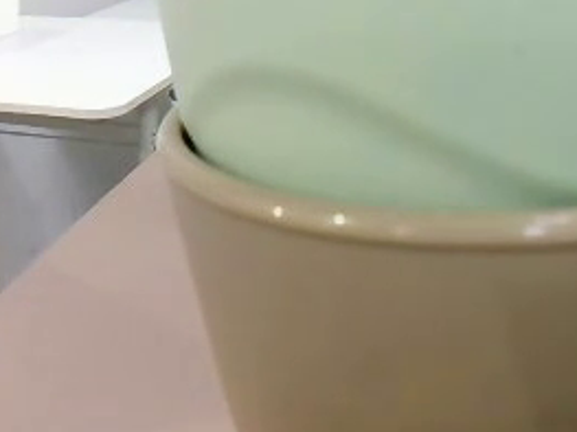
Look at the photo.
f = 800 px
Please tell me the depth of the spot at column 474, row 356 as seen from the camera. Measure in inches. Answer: 2.5 in
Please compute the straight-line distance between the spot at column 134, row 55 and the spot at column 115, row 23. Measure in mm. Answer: 321 mm
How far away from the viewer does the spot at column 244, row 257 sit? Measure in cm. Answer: 7.2 cm
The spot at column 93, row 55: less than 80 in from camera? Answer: yep
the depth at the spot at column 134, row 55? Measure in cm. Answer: 140.5 cm
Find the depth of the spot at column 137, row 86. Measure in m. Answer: 1.217 m
